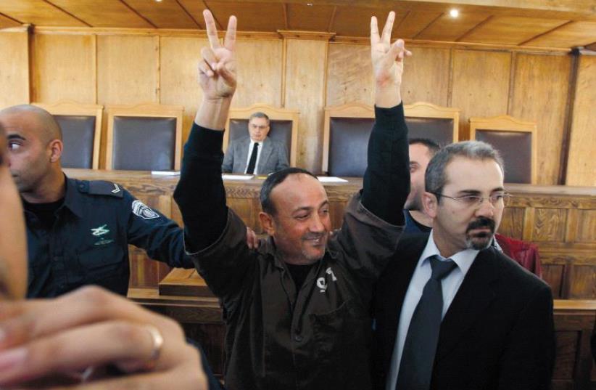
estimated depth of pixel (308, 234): 1.3 m
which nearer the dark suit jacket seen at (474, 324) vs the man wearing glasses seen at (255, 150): the dark suit jacket
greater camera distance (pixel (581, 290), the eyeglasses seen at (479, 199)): pixel (581, 290)
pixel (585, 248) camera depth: 2.4 m
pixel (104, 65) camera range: 4.5 m
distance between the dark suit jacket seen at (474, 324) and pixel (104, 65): 4.0 m
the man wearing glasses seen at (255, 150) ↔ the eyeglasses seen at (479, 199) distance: 2.5 m
